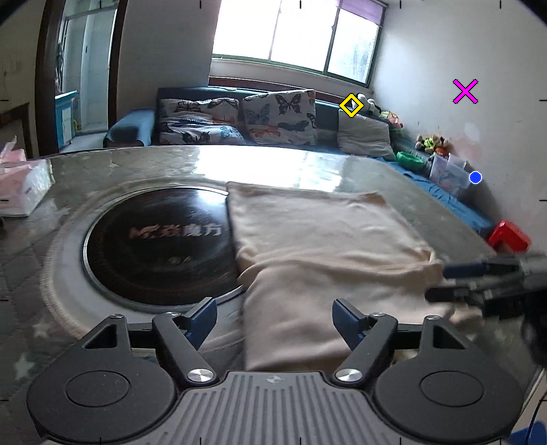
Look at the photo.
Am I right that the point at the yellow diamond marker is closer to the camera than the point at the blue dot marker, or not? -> no
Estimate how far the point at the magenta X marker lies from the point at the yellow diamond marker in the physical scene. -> It comes to 1.2 meters.
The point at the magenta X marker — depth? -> Maybe 1.5 meters.
